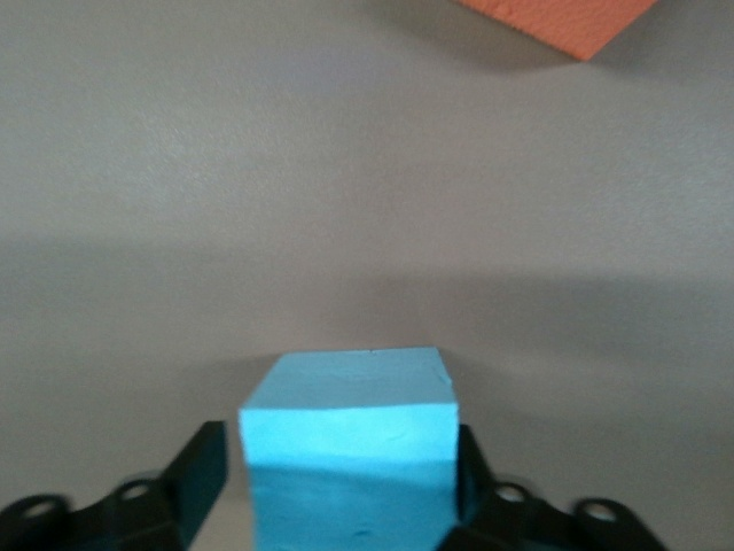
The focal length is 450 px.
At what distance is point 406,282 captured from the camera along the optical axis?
181 mm

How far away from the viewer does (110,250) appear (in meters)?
0.185

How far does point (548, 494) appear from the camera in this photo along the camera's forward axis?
0.619 feet

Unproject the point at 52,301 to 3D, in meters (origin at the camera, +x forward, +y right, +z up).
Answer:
(0.188, -0.136, -0.010)

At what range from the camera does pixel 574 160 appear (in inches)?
6.80

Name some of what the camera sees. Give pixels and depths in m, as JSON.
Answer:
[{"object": "block", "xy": [348, 426], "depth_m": 0.127}]

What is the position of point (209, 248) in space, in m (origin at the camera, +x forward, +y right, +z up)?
(0.183, -0.066, 0.012)

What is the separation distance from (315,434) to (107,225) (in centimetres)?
12.8

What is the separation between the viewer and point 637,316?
0.586 feet

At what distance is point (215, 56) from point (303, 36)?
0.036m

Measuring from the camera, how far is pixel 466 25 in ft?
0.553

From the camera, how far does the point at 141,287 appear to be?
186 millimetres

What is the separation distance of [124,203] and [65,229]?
0.092 ft

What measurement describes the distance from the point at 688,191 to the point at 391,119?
12.0 cm

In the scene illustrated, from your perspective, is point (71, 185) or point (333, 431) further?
point (71, 185)

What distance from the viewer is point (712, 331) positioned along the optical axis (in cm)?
17.8

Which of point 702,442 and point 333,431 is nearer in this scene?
point 333,431

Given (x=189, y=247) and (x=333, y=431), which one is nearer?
(x=333, y=431)
